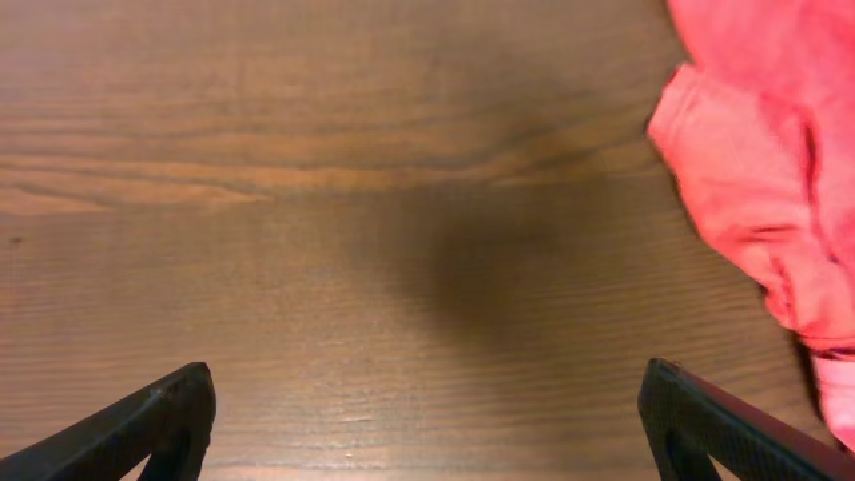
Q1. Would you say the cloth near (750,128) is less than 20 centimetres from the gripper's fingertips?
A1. No

